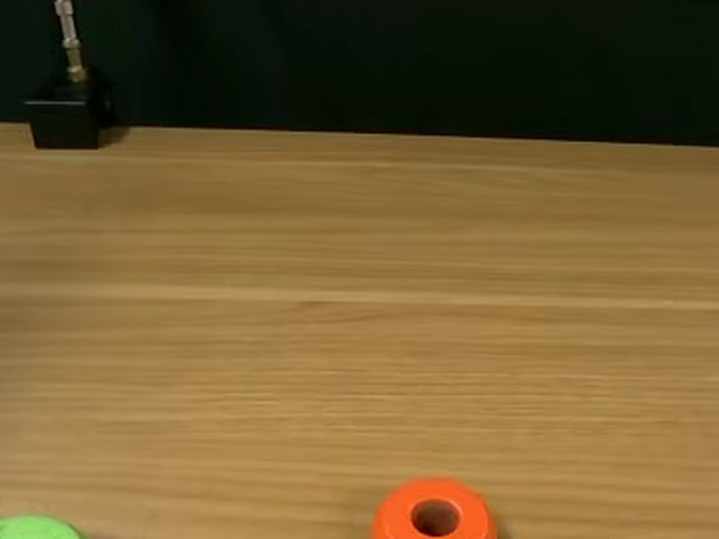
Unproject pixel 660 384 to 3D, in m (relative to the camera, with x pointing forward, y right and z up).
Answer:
(0.356, 0.142, -0.054)

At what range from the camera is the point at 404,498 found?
0.269m

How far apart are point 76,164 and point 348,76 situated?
26.1cm

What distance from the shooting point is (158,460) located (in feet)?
1.029

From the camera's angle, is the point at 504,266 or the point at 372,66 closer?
the point at 504,266

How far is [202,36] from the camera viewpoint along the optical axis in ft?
2.349

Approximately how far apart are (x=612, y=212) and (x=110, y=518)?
14.42 inches

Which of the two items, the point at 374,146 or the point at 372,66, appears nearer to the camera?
the point at 374,146

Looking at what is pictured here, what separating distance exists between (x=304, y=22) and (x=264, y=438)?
18.47 inches

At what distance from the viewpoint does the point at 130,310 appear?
0.407m

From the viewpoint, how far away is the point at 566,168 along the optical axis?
0.570m

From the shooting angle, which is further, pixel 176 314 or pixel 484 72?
pixel 484 72

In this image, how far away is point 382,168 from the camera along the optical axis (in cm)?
56.2

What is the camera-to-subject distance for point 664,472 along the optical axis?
1.006 ft

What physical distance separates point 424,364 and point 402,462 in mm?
66

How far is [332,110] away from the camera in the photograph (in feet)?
2.399

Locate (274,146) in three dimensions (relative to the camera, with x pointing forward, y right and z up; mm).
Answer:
(595, -62, 90)

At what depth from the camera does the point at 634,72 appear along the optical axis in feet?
2.227

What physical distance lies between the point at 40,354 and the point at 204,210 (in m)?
0.161

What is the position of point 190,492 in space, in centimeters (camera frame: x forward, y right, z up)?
(29.9, -6.6, -8.7)

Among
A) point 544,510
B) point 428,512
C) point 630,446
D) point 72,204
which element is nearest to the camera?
point 428,512

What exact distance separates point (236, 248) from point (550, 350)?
0.632 ft

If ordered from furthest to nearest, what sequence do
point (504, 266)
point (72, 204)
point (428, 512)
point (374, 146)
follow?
point (374, 146) → point (72, 204) → point (504, 266) → point (428, 512)
